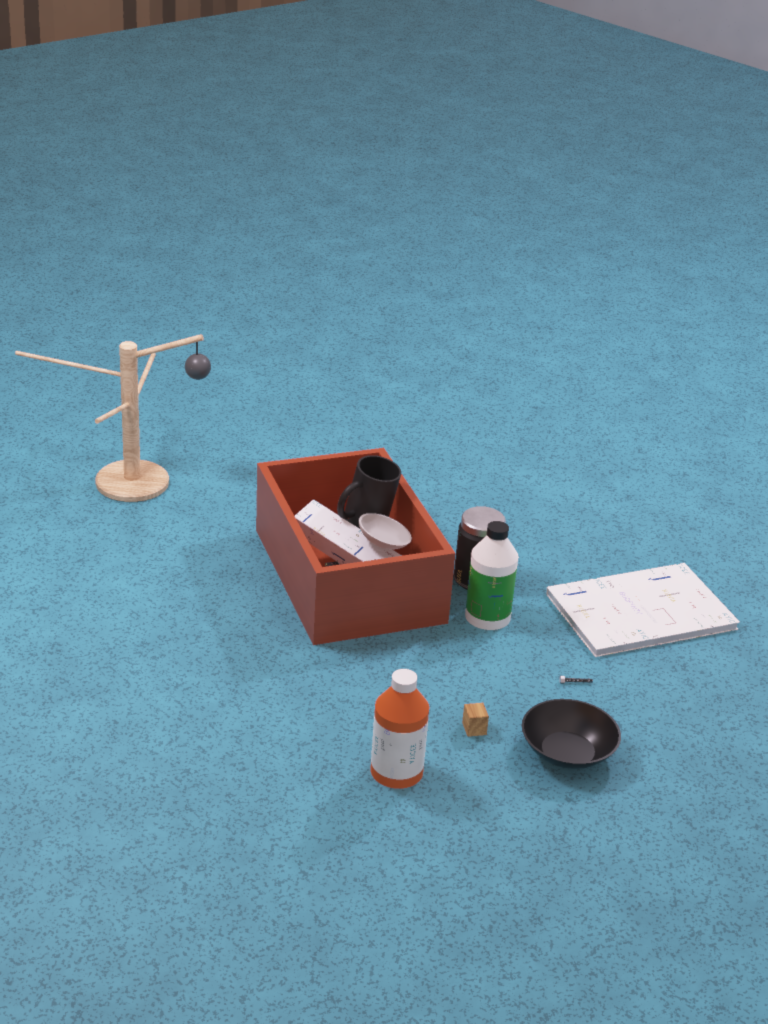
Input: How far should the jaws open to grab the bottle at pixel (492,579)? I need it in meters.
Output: about 0.06 m
